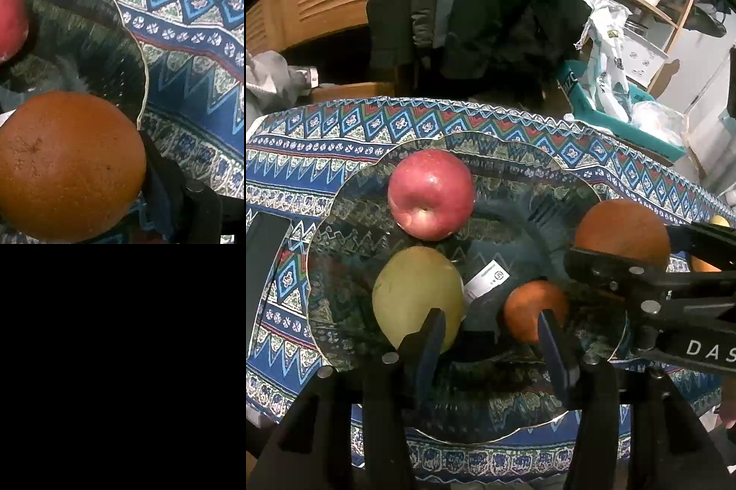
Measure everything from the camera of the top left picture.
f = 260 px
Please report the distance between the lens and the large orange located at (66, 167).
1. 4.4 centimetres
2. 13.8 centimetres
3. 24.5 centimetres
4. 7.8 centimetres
4.
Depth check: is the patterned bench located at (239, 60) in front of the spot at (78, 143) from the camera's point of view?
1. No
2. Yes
1.
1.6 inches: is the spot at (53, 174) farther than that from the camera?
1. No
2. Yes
2.
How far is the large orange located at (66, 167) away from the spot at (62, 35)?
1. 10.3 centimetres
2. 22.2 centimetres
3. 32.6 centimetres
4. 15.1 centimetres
4.
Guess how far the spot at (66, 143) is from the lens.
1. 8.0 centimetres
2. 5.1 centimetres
1.
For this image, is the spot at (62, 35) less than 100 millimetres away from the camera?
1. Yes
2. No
2.
